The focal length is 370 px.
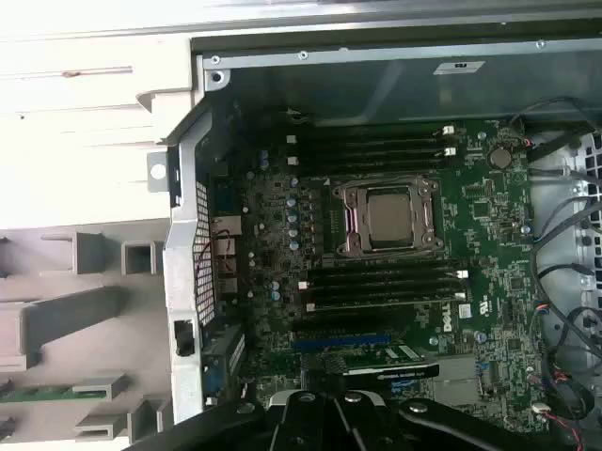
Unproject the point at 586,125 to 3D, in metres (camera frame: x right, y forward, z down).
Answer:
(0.290, 0.372, -0.107)

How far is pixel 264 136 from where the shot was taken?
0.36 m

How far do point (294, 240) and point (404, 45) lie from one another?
0.19 metres

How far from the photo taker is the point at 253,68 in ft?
0.69

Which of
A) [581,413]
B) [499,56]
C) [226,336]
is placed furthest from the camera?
[581,413]

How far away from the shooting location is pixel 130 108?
376mm

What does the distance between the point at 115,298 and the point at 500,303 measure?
37.4cm

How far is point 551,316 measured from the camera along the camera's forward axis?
1.184 feet

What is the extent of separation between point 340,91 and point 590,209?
0.836 feet

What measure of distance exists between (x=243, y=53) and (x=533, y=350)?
366 millimetres

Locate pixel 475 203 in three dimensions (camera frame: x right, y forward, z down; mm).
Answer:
(171, 361, -27)

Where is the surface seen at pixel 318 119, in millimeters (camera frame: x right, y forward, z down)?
(18, 346, -103)

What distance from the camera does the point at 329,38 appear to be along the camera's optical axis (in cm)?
21.1

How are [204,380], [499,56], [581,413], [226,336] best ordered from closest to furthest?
[204,380] < [499,56] < [226,336] < [581,413]

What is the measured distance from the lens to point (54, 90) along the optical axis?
0.38 m

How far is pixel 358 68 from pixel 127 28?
0.27m

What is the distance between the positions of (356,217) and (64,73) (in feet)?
1.08

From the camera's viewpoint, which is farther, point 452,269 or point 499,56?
point 452,269

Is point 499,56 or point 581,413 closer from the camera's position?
point 499,56

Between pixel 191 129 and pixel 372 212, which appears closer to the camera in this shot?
pixel 191 129

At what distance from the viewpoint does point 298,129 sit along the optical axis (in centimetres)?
35.6

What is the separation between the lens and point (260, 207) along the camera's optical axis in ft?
1.17

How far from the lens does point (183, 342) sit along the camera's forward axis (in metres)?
0.20
